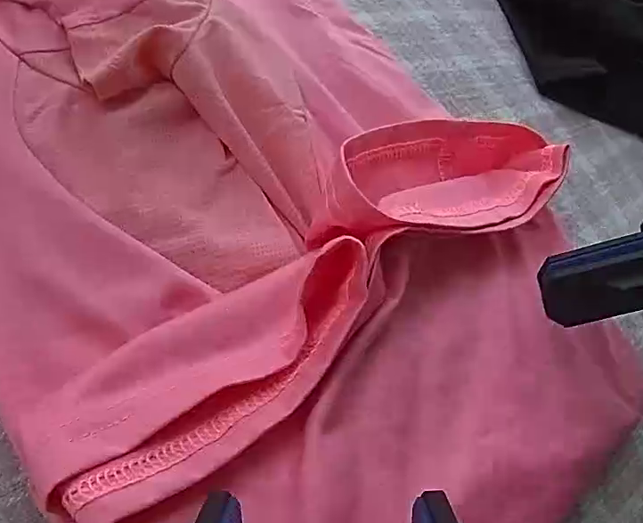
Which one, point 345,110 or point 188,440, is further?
point 345,110

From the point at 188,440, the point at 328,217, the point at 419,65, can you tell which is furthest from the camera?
the point at 419,65

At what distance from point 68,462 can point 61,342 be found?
0.118ft

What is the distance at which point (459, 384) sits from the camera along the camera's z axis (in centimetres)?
18.3

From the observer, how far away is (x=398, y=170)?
8.12 inches

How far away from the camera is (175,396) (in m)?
0.14

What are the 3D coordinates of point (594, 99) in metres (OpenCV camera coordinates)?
(0.179, -0.115, 0.325)

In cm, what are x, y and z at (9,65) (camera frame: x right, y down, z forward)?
(-11.8, -8.1, 17.8)

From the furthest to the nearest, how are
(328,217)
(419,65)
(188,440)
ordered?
(419,65), (328,217), (188,440)

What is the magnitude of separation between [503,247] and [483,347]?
47 millimetres

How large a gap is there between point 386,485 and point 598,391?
106mm

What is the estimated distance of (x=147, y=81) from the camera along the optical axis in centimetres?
19.2

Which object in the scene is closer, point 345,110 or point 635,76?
point 345,110

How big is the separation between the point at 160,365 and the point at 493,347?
0.386 ft

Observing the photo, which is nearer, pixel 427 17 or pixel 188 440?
pixel 188 440

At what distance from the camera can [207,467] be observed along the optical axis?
0.14 metres

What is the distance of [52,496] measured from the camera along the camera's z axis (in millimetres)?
124

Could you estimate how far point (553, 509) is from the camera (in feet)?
0.57

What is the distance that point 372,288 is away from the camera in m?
0.18

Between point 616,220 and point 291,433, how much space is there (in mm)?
233

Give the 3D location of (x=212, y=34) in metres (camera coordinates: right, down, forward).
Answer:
(-0.041, -0.088, 0.195)

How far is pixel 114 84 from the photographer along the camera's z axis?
7.32 inches

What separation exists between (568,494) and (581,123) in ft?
0.77
